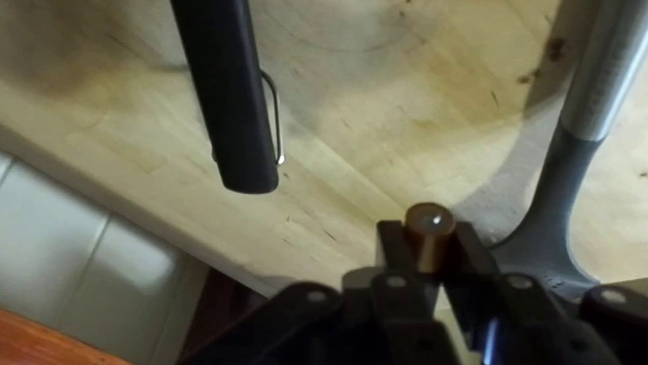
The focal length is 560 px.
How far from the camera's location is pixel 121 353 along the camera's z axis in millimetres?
423

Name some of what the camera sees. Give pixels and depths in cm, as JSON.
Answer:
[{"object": "battery", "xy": [431, 234], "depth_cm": 15.2}]

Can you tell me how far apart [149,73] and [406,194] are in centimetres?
14.7

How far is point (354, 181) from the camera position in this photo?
0.307 meters

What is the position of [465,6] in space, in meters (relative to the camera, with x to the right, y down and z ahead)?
(0.051, -0.064, 0.205)

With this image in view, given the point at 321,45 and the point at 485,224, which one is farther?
the point at 485,224

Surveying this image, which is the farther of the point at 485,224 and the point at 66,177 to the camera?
the point at 66,177

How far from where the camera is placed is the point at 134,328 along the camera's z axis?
0.436 meters

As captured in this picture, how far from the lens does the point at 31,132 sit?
0.325 m

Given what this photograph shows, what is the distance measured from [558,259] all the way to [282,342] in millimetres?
211

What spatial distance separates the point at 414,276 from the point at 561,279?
19.5cm

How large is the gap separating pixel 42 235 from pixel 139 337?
0.353ft

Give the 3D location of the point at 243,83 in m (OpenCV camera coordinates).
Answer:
(-0.031, -0.038, 0.214)

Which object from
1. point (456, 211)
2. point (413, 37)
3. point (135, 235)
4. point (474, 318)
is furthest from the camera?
point (135, 235)

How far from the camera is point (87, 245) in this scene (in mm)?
424

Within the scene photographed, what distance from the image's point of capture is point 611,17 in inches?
7.01

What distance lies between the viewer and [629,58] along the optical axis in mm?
183

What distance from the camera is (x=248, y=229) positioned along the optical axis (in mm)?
372
